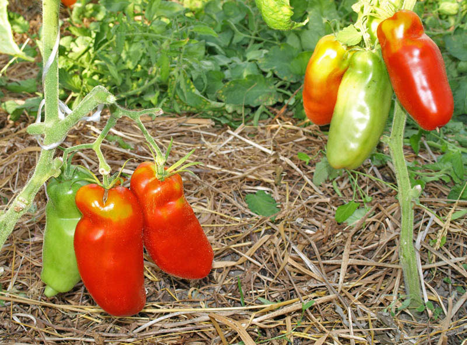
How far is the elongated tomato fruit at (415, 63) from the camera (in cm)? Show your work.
Edges: (397, 11), (436, 129)
True span ≈ 9.9 cm
Span in pixels = √((436 - 397)² + (129 - 11)²) = 124 px
Focal length ≈ 620 px
Distance = focal length · true span / span in pixels = 620 · 9.9 / 124 = 49.5 cm
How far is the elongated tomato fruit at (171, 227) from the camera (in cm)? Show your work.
Edges: (141, 163), (192, 279)
True span ≈ 11.2 cm
Span in pixels = √((192 - 141)² + (279 - 163)²) = 127 px
Distance = focal length · true span / span in pixels = 620 · 11.2 / 127 = 54.7 cm
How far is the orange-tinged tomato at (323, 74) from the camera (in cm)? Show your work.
Edges: (335, 36), (309, 120)
True span ≈ 7.9 cm
Span in pixels = √((335 - 309)² + (120 - 36)²) = 88 px
Distance = focal length · true span / span in pixels = 620 · 7.9 / 88 = 55.7 cm
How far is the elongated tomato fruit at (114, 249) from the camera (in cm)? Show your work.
Edges: (111, 187), (116, 316)
True span ≈ 10.9 cm
Span in pixels = √((116 - 111)² + (316 - 187)²) = 129 px
Distance = focal length · true span / span in pixels = 620 · 10.9 / 129 = 52.4 cm
